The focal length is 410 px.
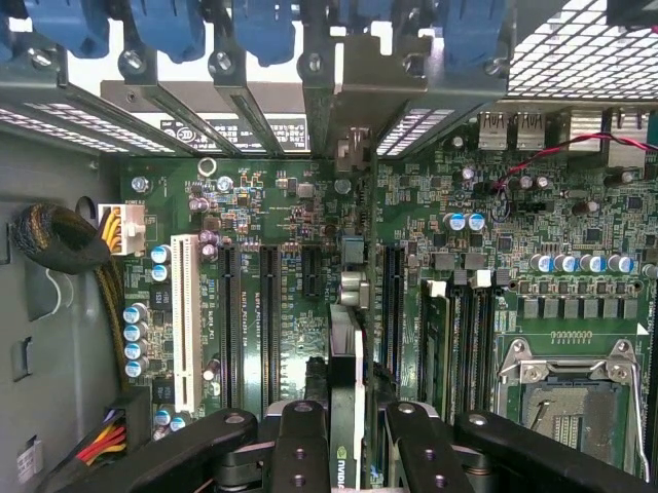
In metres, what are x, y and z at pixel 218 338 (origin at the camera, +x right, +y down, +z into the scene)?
(-0.056, 0.045, 0.207)

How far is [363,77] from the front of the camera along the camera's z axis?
9.2 cm

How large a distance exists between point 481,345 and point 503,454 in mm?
126

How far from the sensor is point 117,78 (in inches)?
3.76

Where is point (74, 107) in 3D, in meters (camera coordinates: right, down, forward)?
(-0.069, -0.039, 0.109)

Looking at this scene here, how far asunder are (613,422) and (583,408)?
0.061 feet

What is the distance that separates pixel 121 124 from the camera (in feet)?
0.43

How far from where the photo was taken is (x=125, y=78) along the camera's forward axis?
0.305 ft

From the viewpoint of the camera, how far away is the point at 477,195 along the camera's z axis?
0.20m

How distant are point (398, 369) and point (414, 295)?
0.04m

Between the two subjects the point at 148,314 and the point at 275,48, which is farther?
the point at 148,314

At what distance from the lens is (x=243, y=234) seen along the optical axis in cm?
20.4

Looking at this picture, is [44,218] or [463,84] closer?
[463,84]

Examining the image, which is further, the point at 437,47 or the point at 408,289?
the point at 408,289

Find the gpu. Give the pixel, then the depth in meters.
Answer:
(345, 358), 0.135 meters

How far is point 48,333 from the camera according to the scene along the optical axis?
0.16 meters

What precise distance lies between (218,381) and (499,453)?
0.500 ft

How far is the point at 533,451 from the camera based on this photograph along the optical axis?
0.09m
